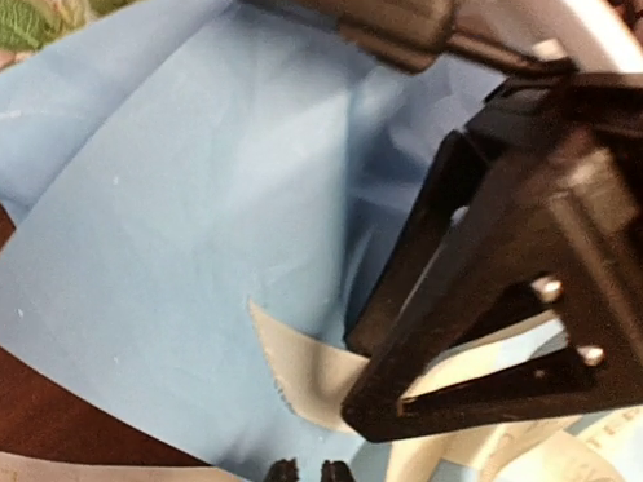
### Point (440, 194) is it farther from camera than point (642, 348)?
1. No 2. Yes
2. Yes

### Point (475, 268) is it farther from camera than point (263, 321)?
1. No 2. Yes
1. No

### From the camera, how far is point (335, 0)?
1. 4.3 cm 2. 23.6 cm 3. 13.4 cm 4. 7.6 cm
4. 7.6 cm

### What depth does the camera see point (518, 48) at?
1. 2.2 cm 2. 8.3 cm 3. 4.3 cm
2. 8.3 cm

